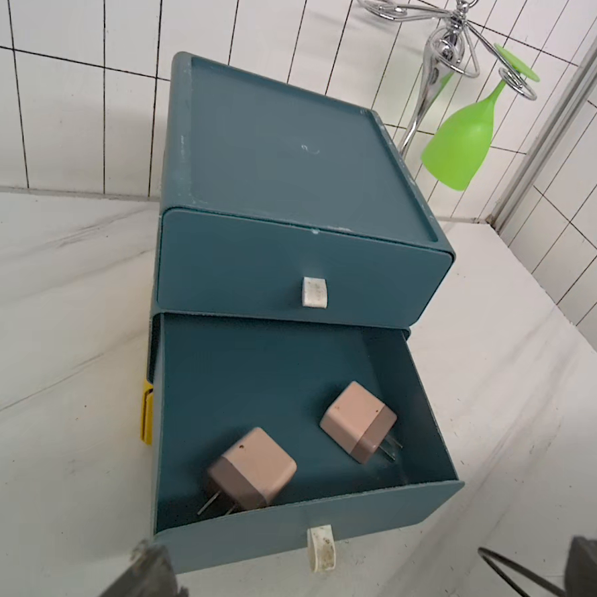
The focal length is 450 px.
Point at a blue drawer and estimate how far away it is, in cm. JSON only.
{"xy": [290, 192], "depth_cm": 29.0}
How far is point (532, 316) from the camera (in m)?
0.741
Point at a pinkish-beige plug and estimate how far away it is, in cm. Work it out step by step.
Position in the image: (357, 422)
Edges: (334, 401), (382, 442)
Apparent size = √((382 - 334)² + (442 - 401)²) = 63 px
Real size ≈ 5.3 cm
Depth = focal length × real size / apparent size = 450 × 5.3 / 63 = 37.9 cm
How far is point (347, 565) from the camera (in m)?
0.364
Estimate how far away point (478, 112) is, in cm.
61.6
